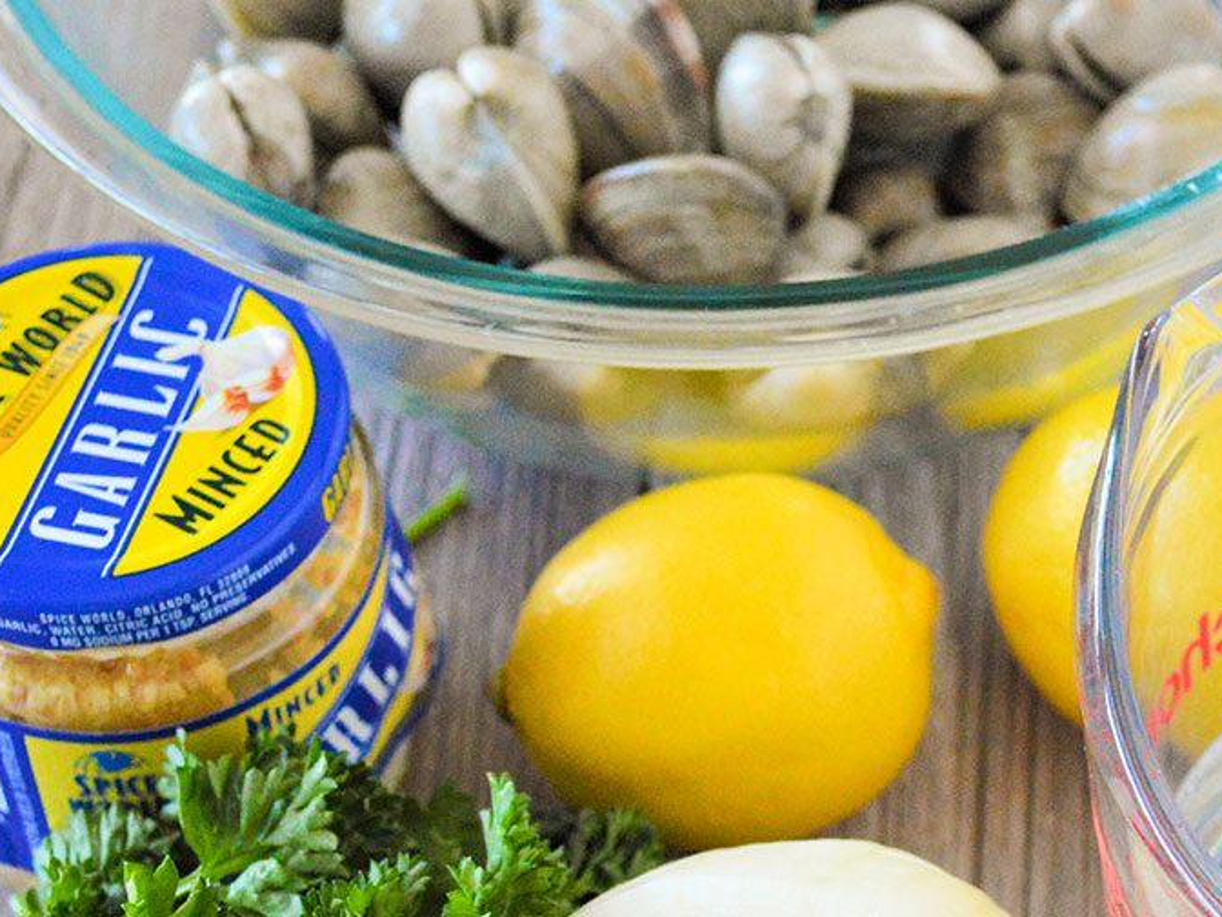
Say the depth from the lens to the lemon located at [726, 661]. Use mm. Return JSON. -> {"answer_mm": 594}
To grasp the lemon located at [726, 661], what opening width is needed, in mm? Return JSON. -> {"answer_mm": 71}
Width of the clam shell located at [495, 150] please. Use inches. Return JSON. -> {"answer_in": 1.8}
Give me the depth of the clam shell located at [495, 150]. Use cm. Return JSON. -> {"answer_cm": 64.3}
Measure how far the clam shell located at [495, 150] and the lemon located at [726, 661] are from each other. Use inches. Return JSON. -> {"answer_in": 4.9}
